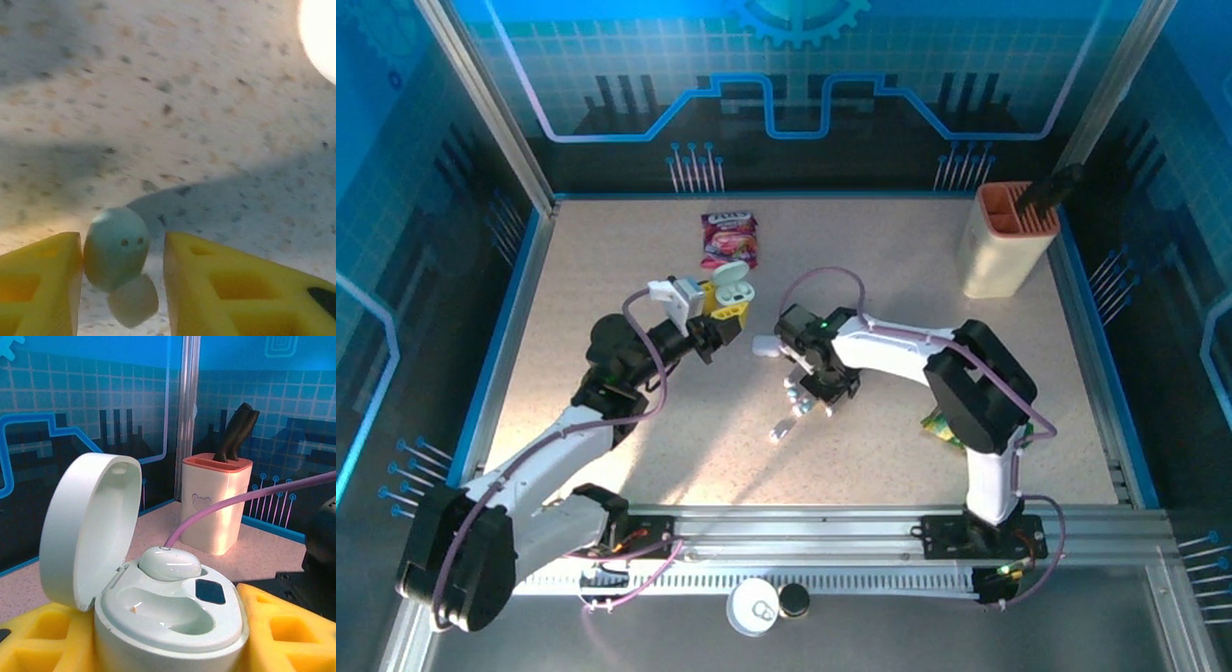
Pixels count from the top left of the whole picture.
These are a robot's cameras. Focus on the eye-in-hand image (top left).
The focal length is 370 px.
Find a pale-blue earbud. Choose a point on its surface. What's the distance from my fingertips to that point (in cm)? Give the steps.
Where the fingertips would meet: pixel (122, 250), depth ≈ 9.3 cm
Pale-blue earbud: pixel (114, 243), depth ≈ 8.5 cm
Forward = object depth − fingertip depth = 8.5 − 9.3 = -0.8 cm
Right of the fingertips ≈ -0.2 cm
Down from the fingertips ≈ -0.5 cm
Total distance = √(forward² + right² + down²) = √((-0.8)² + (-0.2)² + (-0.5)²) = 1.0 cm
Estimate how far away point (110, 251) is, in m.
0.085
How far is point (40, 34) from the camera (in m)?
0.075
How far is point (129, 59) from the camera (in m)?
0.080
